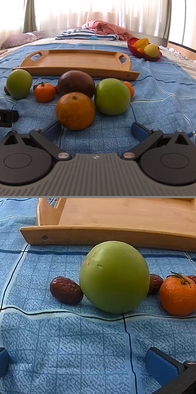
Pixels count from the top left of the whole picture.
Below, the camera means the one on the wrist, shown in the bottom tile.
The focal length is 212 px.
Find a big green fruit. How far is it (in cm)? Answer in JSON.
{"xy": [113, 277], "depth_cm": 15.5}
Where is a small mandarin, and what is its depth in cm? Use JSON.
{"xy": [179, 295], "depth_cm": 16.7}
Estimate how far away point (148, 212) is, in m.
0.345
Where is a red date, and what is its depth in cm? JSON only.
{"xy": [66, 290], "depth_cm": 18.2}
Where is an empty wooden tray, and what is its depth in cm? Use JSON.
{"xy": [136, 214], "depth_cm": 33.6}
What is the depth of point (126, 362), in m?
0.143
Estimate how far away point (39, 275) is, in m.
0.216
